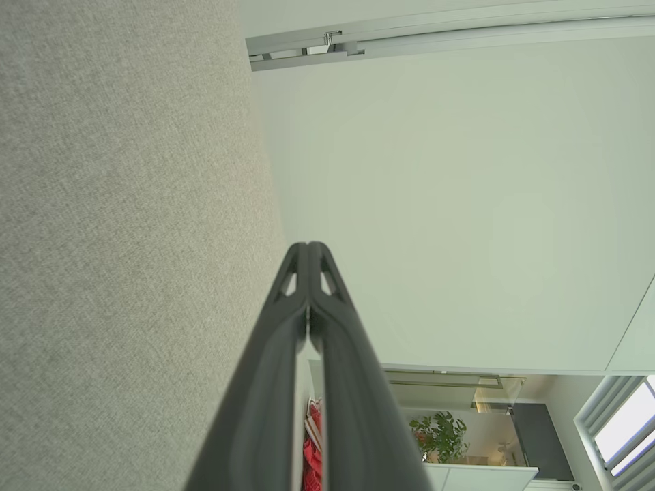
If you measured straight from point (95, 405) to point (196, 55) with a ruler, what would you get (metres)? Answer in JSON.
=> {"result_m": 0.215}
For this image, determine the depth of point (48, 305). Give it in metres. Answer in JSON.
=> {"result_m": 0.121}
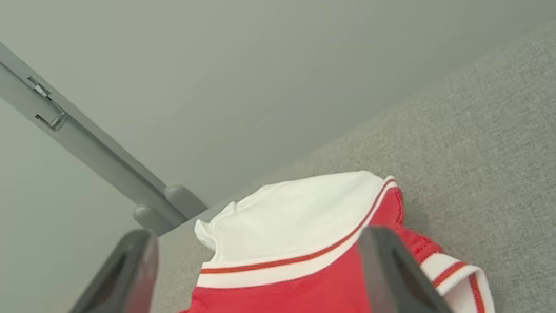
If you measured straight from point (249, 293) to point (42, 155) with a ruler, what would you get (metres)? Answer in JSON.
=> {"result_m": 0.568}
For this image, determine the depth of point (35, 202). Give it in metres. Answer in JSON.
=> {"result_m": 0.820}
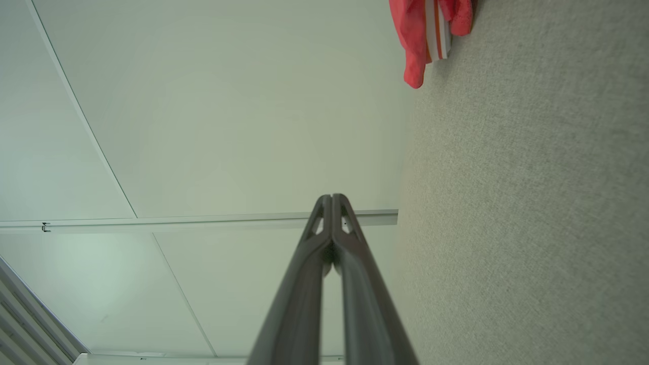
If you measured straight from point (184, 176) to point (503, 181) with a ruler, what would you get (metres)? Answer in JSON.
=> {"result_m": 0.567}
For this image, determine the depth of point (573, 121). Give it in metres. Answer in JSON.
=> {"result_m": 0.112}
